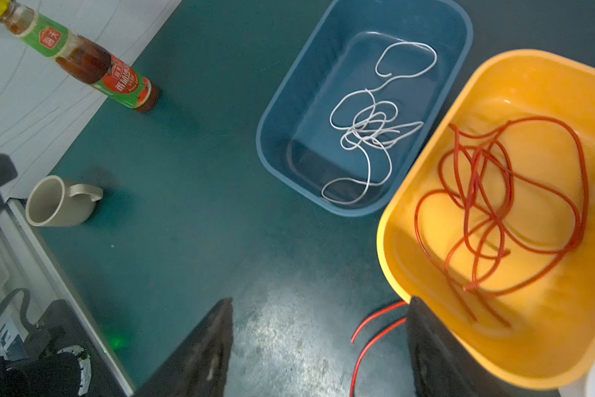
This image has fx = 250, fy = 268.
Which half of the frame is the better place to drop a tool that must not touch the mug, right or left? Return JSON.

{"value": "right"}

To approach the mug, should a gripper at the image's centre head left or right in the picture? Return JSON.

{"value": "left"}

